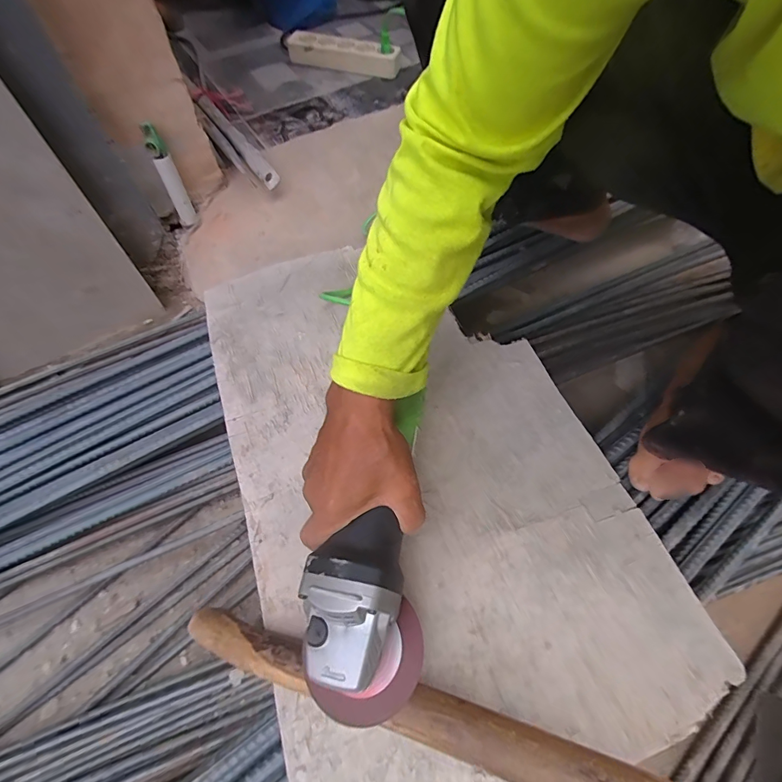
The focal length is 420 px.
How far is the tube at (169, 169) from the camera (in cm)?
64.2
